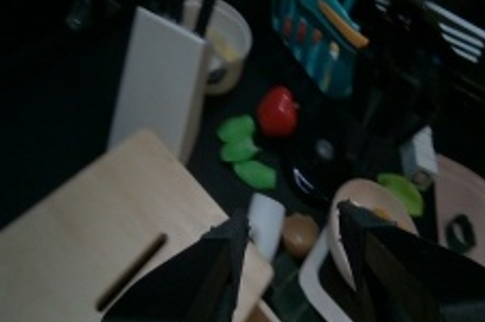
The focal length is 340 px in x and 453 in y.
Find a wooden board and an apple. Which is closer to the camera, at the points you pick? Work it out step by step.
Wooden board: pixel (95, 288), depth ≈ 21.2 cm
Apple: pixel (277, 110), depth ≈ 44.7 cm
Comparison: 21.2 < 44.7
Answer: wooden board
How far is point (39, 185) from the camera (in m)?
0.356
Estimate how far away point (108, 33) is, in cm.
48.6
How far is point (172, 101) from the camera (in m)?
0.342
